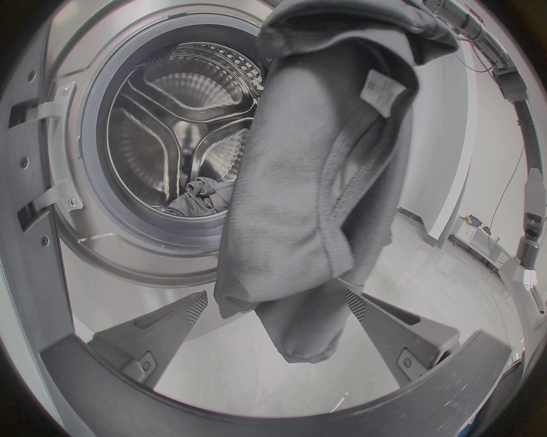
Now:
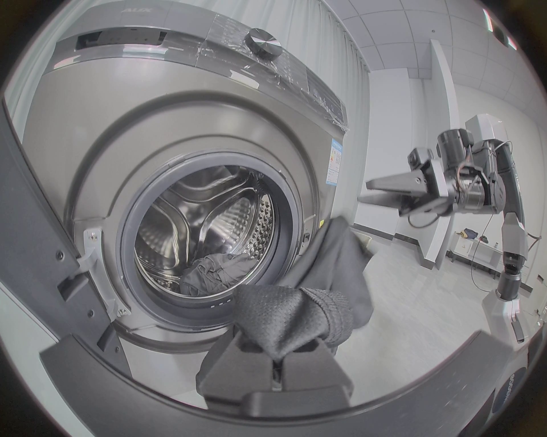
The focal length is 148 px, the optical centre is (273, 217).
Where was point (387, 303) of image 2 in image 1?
[391, 268]
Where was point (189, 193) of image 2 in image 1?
[184, 111]
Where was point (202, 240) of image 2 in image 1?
[195, 170]
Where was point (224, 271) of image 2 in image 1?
[217, 194]
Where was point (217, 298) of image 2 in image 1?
[204, 220]
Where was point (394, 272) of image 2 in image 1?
[397, 241]
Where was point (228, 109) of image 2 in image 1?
out of view
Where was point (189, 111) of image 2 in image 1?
out of view
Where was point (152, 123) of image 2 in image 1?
out of view
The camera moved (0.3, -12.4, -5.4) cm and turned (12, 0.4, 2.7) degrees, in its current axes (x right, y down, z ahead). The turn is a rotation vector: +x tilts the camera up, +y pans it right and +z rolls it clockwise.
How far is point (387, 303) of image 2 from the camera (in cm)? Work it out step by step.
Match in image 1: (391, 268)
Lens distortion: too large to triangulate
Depth by eye ≈ 70.0 cm
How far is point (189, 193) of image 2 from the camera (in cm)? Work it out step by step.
Match in image 1: (184, 111)
Lens distortion: too large to triangulate
Depth by eye ≈ 40.5 cm
